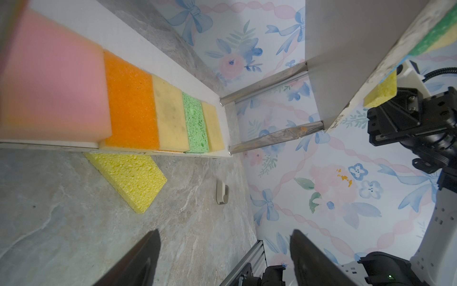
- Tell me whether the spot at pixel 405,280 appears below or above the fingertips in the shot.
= below
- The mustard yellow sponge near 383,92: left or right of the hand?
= right
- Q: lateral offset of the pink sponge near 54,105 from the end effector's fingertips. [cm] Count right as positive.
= -14.3
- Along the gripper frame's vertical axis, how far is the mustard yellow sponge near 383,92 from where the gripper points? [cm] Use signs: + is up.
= 5.1
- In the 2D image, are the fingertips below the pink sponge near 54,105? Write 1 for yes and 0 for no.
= 1
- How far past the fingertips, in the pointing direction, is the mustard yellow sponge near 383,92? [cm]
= 15.7
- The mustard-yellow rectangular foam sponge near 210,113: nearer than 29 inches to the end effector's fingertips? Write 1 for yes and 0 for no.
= 1
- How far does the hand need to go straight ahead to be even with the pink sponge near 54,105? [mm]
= 72
